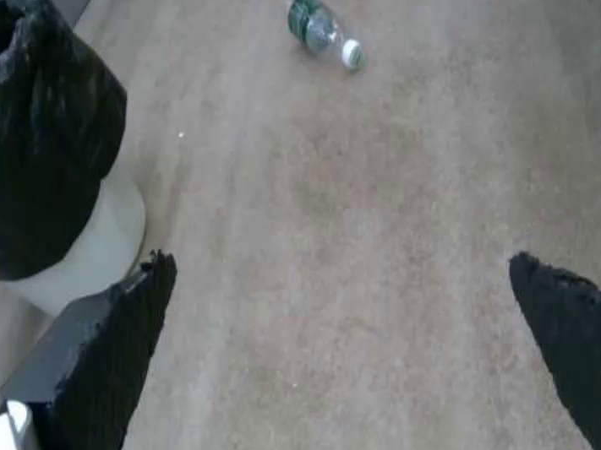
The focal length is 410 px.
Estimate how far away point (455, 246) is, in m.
0.488
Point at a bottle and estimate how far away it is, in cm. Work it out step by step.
Location: (321, 29)
Edge pixels: (291, 3), (358, 69)
Size in pixels = sqrt((358 - 291)**2 + (69 - 3)**2) = 94 px
Real size ~ 15.2 cm
Depth = focal length * real size / size in pixels = 410 * 15.2 / 94 = 66.3 cm
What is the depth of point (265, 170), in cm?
64.8
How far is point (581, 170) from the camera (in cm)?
48.0
